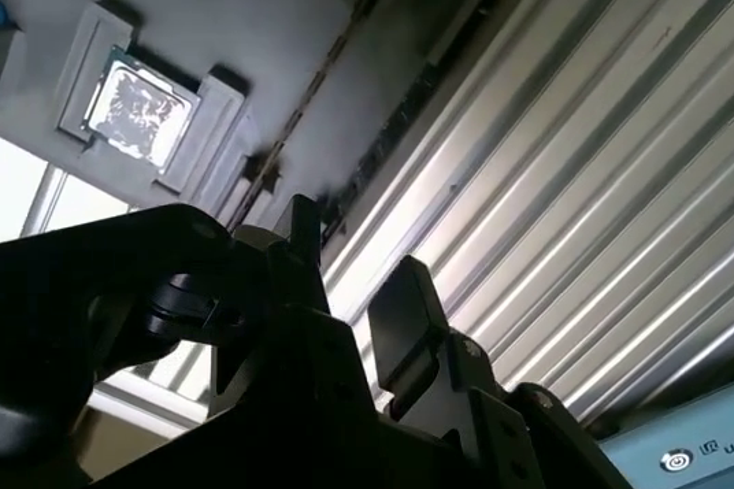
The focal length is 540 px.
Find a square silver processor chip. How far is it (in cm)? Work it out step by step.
Position in the image: (140, 113)
Edges: (97, 89), (184, 132)
Span in the image = √((184 - 97)² + (132 - 89)²) = 97 px
Physical span ≈ 3.7 cm
Depth = focal length × physical span / span in the image = 540 × 3.7 / 97 = 20.6 cm
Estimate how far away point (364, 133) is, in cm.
23.0
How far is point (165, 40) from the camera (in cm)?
21.2
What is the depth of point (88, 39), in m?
0.20
